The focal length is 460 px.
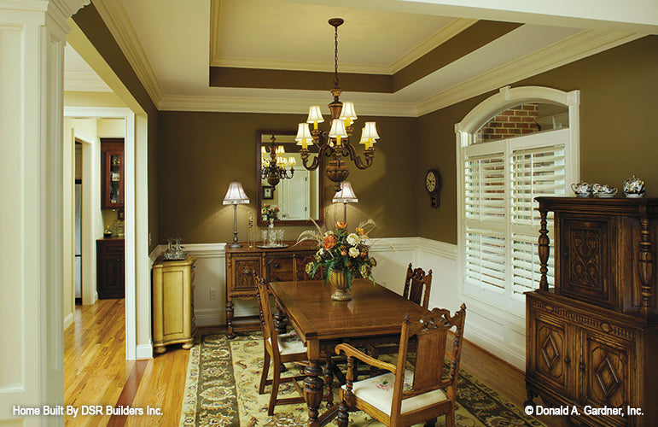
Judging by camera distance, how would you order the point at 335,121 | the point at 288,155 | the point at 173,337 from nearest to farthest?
the point at 335,121 < the point at 173,337 < the point at 288,155

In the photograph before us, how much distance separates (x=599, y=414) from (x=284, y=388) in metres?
2.15

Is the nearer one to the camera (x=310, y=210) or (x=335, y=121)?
(x=335, y=121)

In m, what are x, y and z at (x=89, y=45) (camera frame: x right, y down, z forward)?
(-1.16, -0.81, 2.21)

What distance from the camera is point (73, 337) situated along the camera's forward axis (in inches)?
200

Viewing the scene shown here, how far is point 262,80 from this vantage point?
4.86m

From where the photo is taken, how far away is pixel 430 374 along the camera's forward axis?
2340 millimetres

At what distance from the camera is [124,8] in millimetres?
2688

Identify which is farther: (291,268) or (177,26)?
(291,268)

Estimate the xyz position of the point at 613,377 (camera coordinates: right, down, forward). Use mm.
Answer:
(1631, 938, 2619)

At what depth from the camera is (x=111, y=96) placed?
438 cm

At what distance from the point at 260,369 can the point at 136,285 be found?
144 centimetres

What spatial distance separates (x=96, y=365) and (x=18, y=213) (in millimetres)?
3245

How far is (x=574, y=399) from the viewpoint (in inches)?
113

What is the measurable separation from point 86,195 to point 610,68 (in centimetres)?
667

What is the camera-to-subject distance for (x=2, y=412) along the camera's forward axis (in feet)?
4.80

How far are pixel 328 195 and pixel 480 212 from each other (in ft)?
6.21

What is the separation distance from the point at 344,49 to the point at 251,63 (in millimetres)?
1018

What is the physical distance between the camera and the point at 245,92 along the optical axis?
199 inches

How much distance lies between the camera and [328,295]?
3.57 m

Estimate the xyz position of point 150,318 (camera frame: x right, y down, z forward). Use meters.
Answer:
(-1.73, 1.01, 4.43)

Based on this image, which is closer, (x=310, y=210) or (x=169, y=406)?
(x=169, y=406)

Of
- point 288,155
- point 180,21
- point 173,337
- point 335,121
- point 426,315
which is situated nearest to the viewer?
point 426,315
